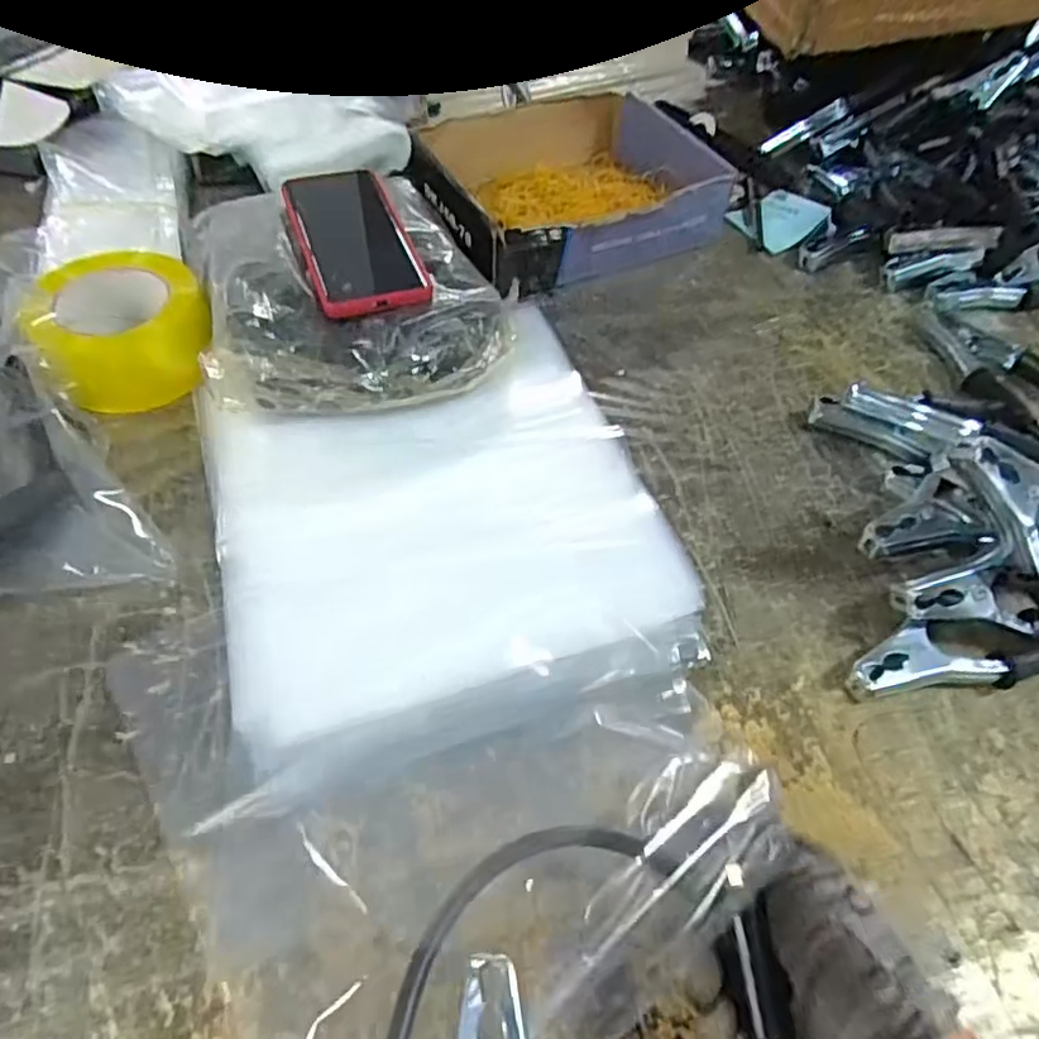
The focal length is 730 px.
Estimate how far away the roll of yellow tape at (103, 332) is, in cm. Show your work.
Edges: (18, 328), (211, 328)
Real size: about 14.4 cm
Apparent size = 211 - 18 = 193 px
Depth = focal length * real size / apparent size = 730 * 14.4 / 193 = 54.5 cm
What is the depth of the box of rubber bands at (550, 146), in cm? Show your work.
Edges: (445, 223), (731, 164)
Real size: about 27.7 cm
Apparent size = sqrt((731 - 445)^2 + (223 - 164)^2) = 292 px
Depth = focal length * real size / apparent size = 730 * 27.7 / 292 = 69.2 cm
